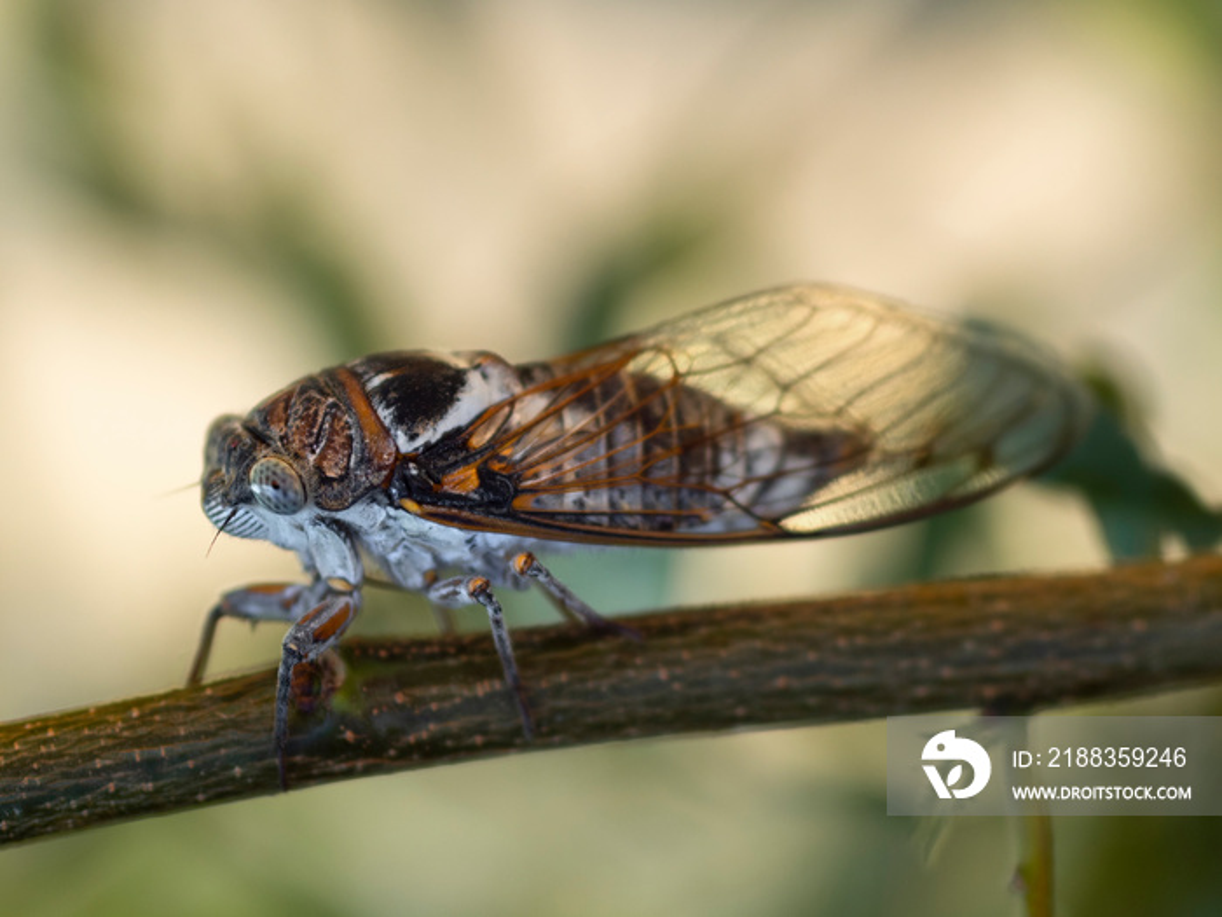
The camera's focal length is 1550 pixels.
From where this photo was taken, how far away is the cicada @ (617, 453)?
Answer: The cicada @ (617, 453) sits about 7.2 cm away.
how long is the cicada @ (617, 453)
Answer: close to 4.0 cm
